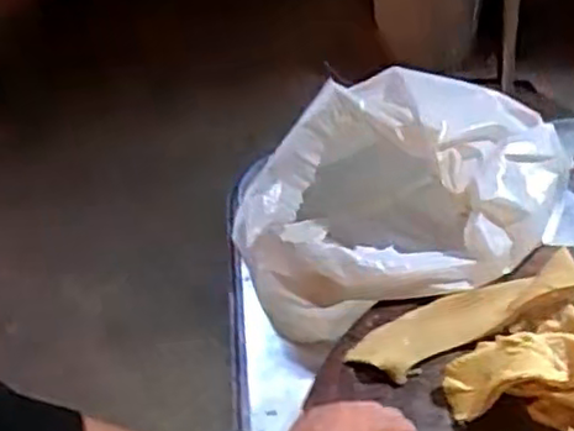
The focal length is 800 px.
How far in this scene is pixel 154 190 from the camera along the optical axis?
7.482 feet

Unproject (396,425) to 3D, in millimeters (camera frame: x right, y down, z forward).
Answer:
(83, 156, 575)

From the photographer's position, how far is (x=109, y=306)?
2.152 m

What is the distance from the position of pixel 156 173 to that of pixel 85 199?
0.640 ft

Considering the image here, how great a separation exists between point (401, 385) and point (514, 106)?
0.330 metres

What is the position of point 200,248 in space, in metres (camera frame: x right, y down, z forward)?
(-0.210, 0.094, 2.161)

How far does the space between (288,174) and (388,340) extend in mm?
216

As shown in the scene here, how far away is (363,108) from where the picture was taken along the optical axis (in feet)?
2.717

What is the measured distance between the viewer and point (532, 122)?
0.801 metres

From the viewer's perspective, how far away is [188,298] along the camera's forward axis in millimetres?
2134

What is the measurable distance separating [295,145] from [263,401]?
25.8 centimetres

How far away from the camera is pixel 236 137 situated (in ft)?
7.807

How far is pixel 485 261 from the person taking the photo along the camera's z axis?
0.717 meters

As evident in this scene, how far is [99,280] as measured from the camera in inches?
85.97

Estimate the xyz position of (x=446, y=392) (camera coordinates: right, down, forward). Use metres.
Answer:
(0.137, 0.151, 0.658)

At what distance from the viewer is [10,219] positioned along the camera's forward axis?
90.04 inches
